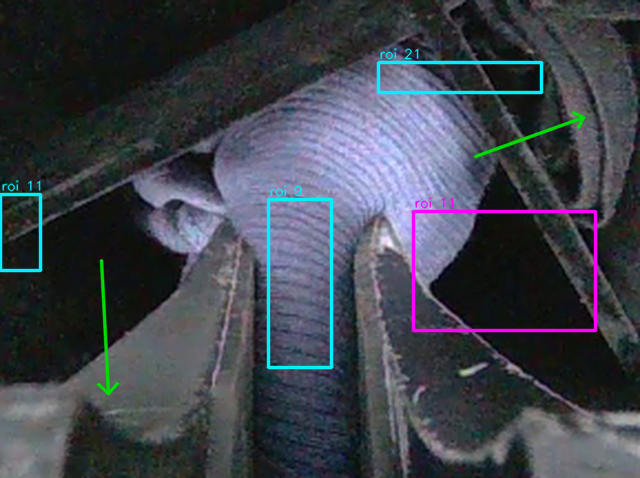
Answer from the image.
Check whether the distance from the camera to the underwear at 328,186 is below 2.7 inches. no
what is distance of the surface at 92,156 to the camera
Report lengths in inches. 5.5 inches
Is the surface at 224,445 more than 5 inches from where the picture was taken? no
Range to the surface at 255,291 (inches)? 4.8 inches
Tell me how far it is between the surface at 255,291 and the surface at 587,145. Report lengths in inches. 2.4 inches
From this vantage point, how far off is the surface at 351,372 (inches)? 4.7 inches
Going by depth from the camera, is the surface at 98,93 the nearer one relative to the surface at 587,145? no
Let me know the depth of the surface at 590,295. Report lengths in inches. 5.6 inches
